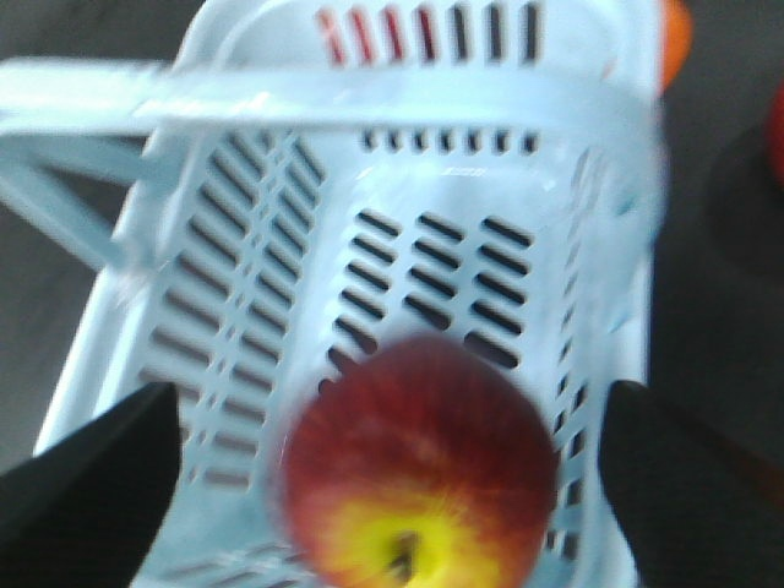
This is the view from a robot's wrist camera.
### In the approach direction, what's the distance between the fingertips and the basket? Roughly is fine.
29 cm

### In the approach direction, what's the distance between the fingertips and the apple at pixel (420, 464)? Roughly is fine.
2 cm

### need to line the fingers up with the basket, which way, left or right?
left

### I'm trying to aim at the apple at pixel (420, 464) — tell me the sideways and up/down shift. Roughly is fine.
right by 1 cm, down by 2 cm

